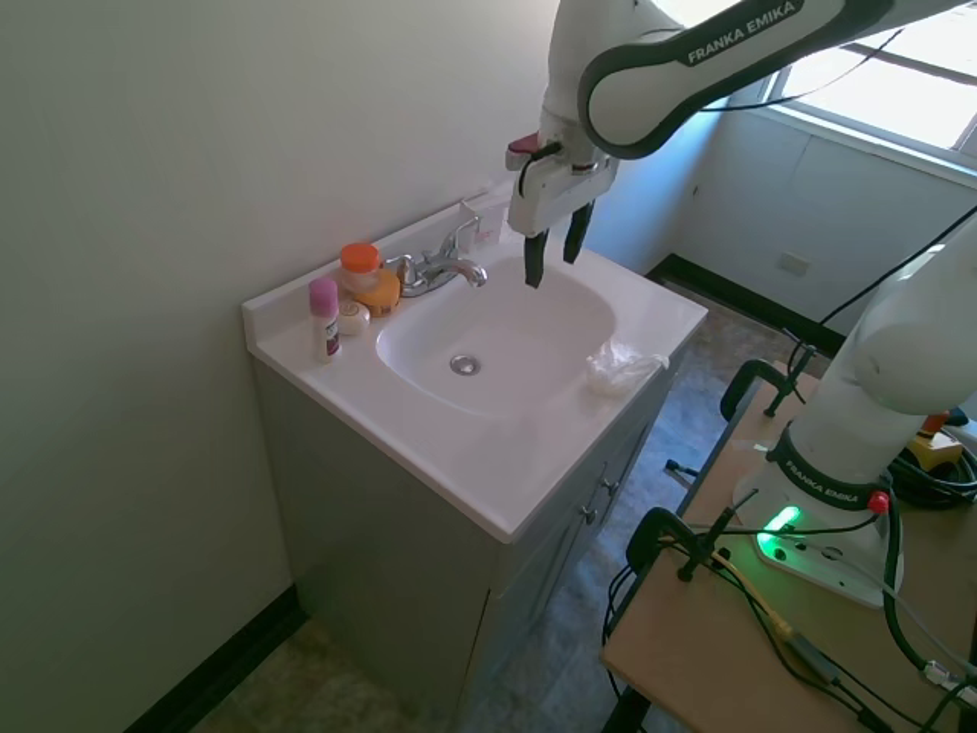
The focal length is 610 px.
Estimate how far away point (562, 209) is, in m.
0.740
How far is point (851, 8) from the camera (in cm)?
45.5
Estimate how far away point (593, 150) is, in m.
0.687
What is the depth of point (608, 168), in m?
0.787
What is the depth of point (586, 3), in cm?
59.6
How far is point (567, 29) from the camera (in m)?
0.617
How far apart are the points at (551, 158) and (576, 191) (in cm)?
6.9
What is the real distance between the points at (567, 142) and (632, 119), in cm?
14.4
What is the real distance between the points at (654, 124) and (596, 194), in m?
0.249
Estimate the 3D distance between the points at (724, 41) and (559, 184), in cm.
24.7
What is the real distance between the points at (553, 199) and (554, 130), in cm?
7.5
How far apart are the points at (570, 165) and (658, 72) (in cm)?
19.0
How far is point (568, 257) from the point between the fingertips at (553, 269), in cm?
3.9
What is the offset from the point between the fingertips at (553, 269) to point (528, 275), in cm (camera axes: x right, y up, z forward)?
-3.6, -1.4, -3.4
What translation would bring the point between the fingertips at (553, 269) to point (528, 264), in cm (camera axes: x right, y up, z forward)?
-3.7, -0.2, -4.8
